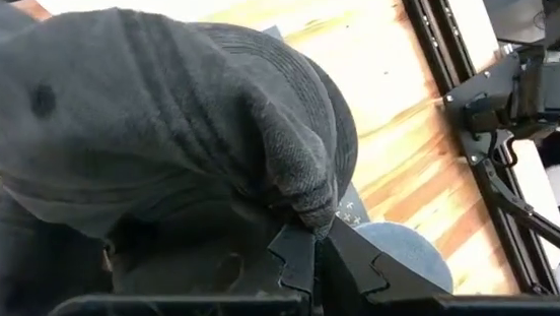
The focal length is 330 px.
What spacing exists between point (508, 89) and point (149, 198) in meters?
0.66

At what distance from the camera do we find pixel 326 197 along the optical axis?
0.09 metres

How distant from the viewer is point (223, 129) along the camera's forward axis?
9.7 centimetres

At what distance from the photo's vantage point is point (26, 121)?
0.10m

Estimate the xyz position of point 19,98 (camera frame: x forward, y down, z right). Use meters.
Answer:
(0.100, -0.018, -0.080)

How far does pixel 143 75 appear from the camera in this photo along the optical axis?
0.10 meters

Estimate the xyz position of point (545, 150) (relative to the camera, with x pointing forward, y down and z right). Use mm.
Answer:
(1961, -43, 1602)

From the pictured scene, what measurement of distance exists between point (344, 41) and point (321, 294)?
17.70 inches

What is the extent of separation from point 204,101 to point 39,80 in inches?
2.05

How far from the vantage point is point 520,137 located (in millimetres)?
483

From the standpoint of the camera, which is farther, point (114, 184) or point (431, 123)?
point (431, 123)

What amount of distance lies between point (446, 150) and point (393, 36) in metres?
0.21

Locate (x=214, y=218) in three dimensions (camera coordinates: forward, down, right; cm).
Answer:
(11.9, 2.2, -2.4)

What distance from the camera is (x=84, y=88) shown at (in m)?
0.10

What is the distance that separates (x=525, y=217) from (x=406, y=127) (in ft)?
0.85

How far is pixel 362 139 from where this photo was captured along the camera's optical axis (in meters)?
0.48

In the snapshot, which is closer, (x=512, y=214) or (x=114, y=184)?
(x=114, y=184)

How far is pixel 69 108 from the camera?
99mm

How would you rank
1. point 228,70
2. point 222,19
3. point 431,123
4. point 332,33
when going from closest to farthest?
point 228,70, point 222,19, point 332,33, point 431,123

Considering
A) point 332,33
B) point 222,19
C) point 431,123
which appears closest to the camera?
point 222,19

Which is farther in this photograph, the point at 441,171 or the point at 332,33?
the point at 441,171

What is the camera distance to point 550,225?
52.4 cm

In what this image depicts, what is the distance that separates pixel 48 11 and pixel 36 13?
1.1 cm
